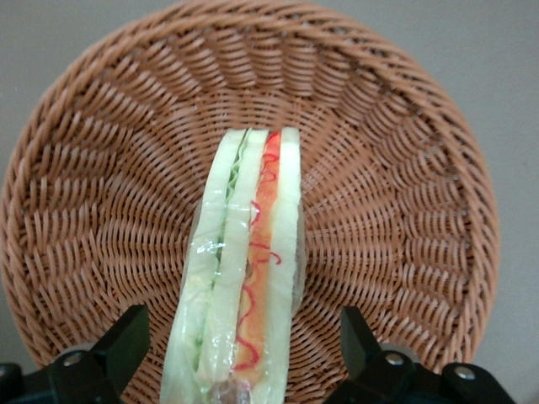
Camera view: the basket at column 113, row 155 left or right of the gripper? left
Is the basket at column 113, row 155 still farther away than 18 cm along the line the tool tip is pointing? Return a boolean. false
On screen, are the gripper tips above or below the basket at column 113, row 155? below
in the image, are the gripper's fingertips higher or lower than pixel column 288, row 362 higher
